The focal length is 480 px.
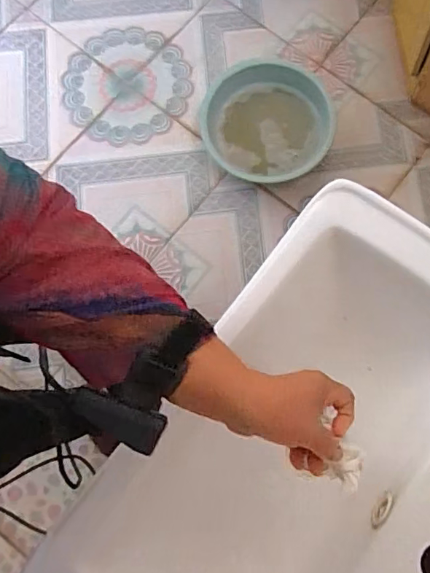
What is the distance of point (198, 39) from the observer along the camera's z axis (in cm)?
140.1

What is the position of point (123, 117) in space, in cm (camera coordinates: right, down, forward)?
(-24.0, -48.4, 138.9)

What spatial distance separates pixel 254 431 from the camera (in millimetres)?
382

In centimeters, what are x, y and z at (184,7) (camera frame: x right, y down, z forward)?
(-7.8, -85.3, 143.9)

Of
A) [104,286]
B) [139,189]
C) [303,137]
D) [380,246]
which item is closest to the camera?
[104,286]

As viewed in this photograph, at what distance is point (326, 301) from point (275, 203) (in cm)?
80.1

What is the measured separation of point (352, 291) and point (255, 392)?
203mm

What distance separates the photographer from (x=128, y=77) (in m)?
1.444

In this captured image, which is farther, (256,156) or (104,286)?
(256,156)

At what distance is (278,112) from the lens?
50.30 inches

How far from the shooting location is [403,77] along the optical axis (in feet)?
4.054

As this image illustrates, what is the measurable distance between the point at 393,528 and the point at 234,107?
113.9 centimetres

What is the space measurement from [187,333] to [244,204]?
99.3 centimetres

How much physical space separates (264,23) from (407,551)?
1400 mm

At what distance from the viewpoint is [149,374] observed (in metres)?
0.355

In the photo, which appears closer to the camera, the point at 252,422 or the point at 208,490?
the point at 252,422

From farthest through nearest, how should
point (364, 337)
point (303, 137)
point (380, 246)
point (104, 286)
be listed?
1. point (303, 137)
2. point (364, 337)
3. point (380, 246)
4. point (104, 286)

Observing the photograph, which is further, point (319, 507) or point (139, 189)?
point (139, 189)

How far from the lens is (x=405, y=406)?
527 millimetres

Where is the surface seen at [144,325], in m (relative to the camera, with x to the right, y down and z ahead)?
(-0.044, 0.026, 0.349)

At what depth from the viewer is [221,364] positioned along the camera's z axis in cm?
37.6

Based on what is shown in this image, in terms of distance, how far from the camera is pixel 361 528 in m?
0.484

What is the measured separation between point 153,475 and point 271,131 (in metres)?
0.994
